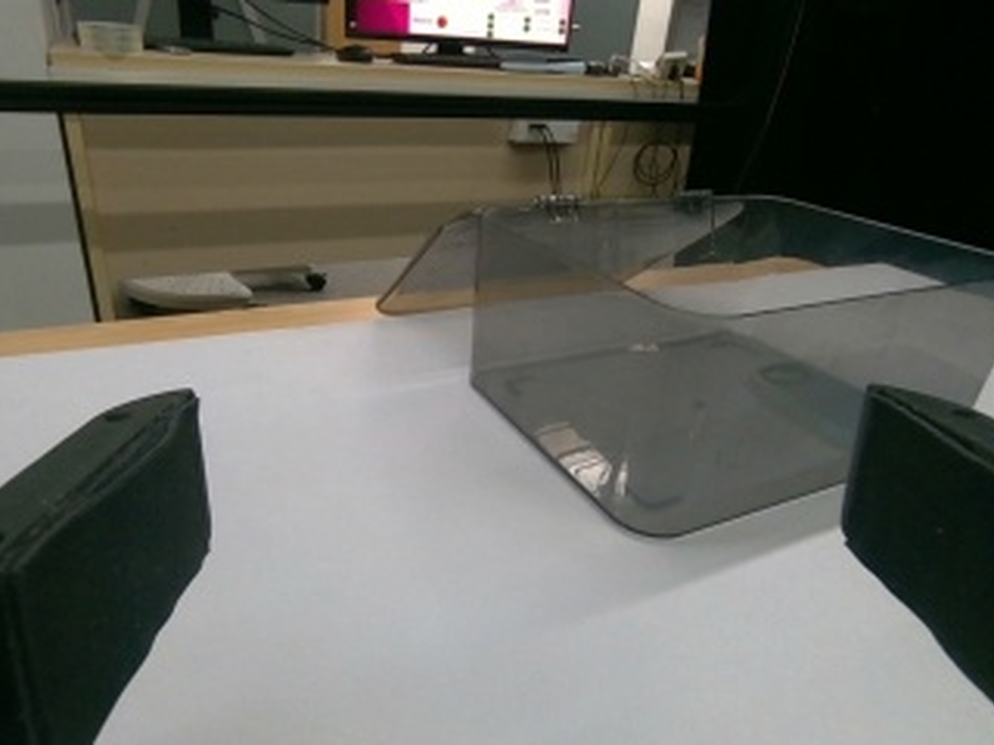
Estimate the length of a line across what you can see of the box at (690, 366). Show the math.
Actual span ≈ 25.4 cm
Endpoints: (473, 366), (989, 366)
Span in the image = 989 − 473 = 516 px
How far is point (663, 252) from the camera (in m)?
0.431
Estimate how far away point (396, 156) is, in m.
1.467
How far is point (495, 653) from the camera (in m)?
0.215
